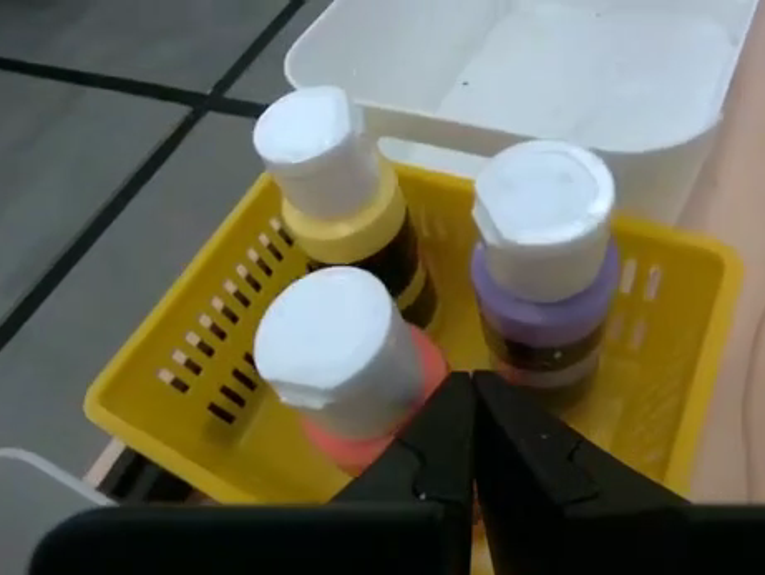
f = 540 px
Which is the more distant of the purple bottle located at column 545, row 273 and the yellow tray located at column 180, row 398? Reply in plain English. Probably the yellow tray.
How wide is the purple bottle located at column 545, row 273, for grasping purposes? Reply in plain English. About 3.2 cm across.
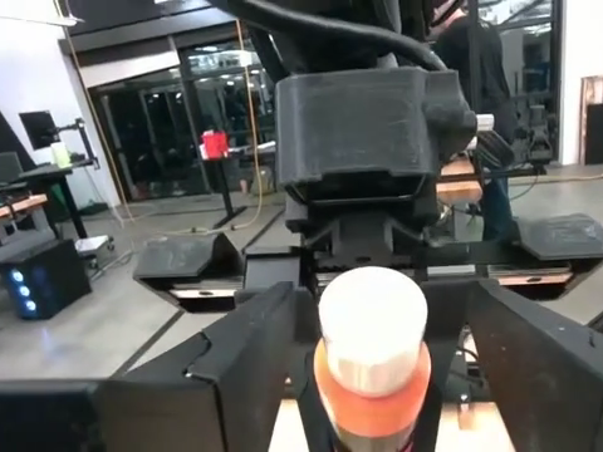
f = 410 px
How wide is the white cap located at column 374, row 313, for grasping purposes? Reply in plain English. About 2.3 cm across.
